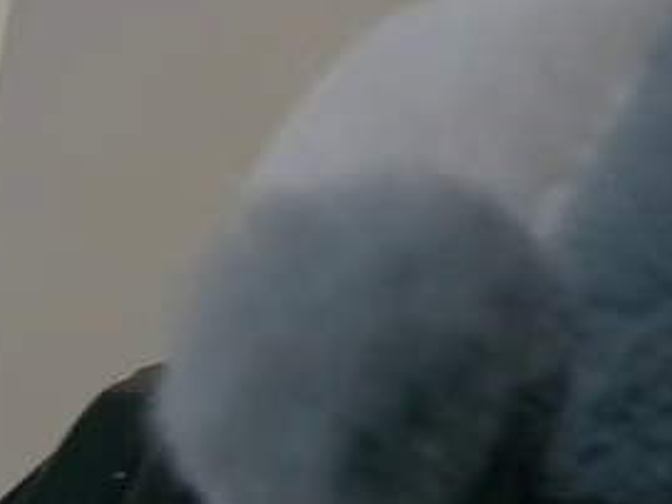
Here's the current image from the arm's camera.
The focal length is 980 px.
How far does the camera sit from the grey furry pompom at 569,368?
About 62 mm.
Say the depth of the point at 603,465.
About 62 mm.
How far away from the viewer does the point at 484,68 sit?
About 76 mm.
